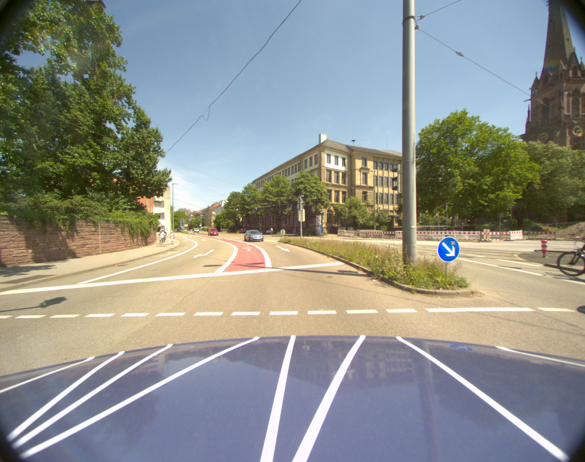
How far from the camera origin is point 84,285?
7.00 meters

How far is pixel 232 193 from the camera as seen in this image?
77.1 meters

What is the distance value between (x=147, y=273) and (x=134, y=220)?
12.8 metres

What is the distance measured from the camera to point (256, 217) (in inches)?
2514

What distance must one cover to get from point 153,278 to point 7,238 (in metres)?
7.77

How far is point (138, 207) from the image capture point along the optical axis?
78.1 feet

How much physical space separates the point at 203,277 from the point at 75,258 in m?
10.4

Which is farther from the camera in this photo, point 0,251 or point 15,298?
point 0,251

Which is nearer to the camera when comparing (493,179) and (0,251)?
(0,251)

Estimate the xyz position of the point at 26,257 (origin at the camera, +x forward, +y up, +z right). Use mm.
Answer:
(9744, -1148, -12647)

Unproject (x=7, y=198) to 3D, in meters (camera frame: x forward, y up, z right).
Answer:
(21.27, 3.62, -29.67)

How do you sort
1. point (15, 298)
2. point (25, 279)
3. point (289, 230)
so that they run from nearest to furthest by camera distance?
point (15, 298)
point (25, 279)
point (289, 230)

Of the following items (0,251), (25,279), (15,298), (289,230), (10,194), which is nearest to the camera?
(15,298)

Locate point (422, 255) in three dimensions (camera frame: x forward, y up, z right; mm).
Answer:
(11557, -1270, 7253)

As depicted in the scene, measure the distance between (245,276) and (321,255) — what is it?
5.48 m

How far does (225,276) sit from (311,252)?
7050mm

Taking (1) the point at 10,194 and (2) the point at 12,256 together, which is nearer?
(2) the point at 12,256

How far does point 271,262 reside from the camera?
32.8 feet

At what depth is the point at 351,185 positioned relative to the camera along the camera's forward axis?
50074 millimetres

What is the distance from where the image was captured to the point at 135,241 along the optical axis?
1776cm

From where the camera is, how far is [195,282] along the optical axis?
22.4 feet

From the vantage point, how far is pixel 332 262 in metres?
9.47

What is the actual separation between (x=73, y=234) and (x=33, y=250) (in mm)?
1958
